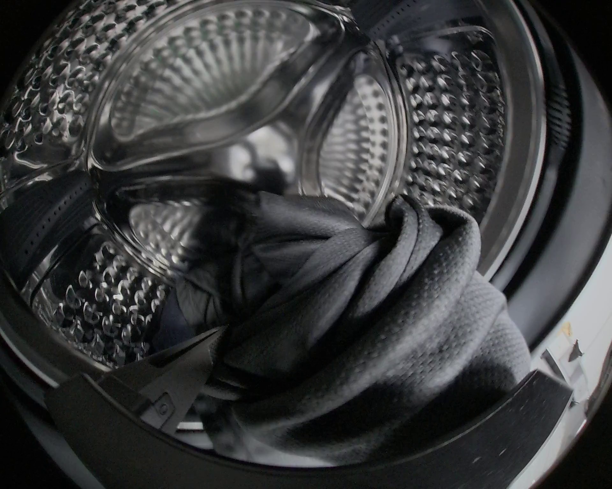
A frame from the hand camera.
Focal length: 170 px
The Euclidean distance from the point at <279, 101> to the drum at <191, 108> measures 91 mm.
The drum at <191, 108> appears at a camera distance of 116 mm.
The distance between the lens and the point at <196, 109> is 118 mm.
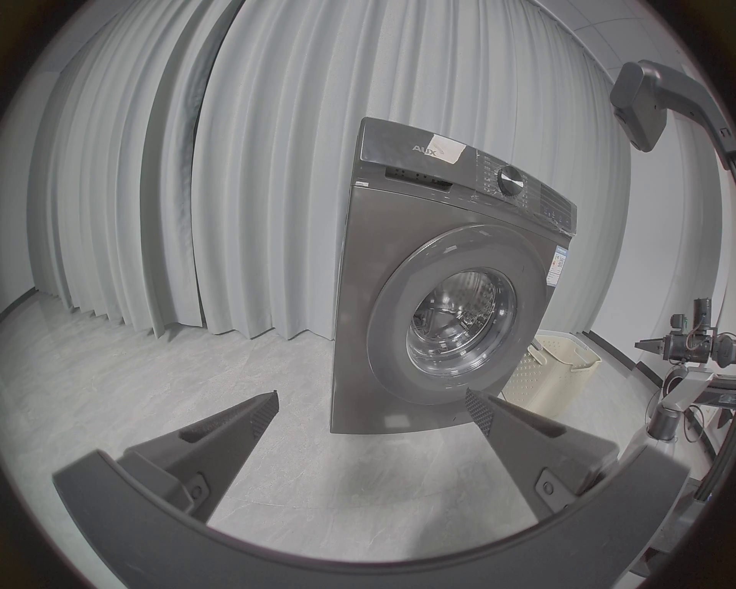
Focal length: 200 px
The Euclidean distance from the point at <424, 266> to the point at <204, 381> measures 928 mm.
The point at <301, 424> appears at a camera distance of 598 mm.
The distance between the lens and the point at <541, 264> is 392 mm.
